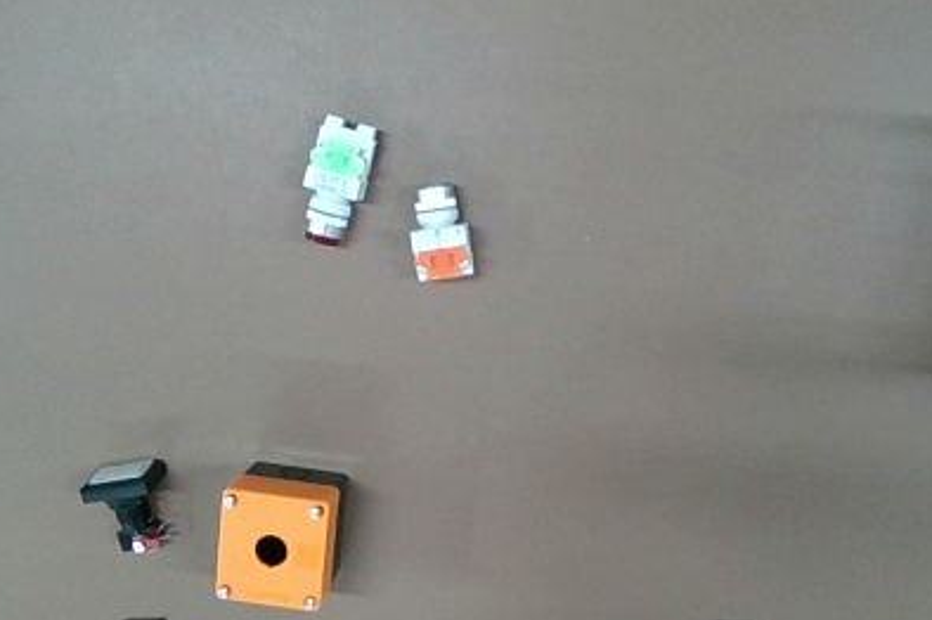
<question>Hey, how wide's the orange box @ [280, 512]? In inches, please. No need to be exact. Format: JSON</question>
<answer>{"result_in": 3}</answer>
<question>Depth to the orange box @ [280, 512], please. In inches, please. No need to be exact. Format: JSON</question>
<answer>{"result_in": 24}</answer>
